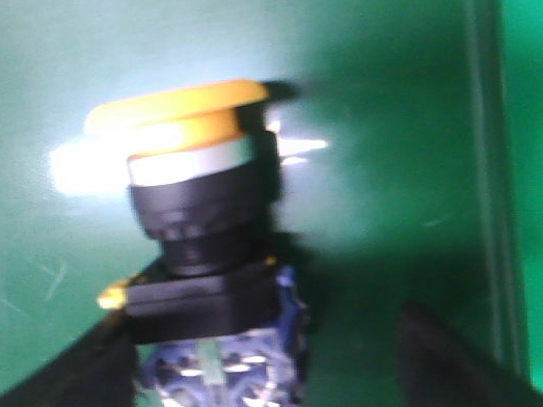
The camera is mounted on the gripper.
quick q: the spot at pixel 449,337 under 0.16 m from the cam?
yes
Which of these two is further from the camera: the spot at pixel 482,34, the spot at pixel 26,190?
When the spot at pixel 482,34 and the spot at pixel 26,190 are compared by camera distance, the farther is the spot at pixel 26,190.
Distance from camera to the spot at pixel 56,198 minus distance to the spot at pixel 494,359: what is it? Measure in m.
From the viewpoint, the spot at pixel 56,198 is farther than the spot at pixel 494,359 by approximately 0.06 m.
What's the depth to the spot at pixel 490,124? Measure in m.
Relative to the camera, the spot at pixel 490,124 sits at a depth of 0.13 m.
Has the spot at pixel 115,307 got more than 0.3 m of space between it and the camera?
no
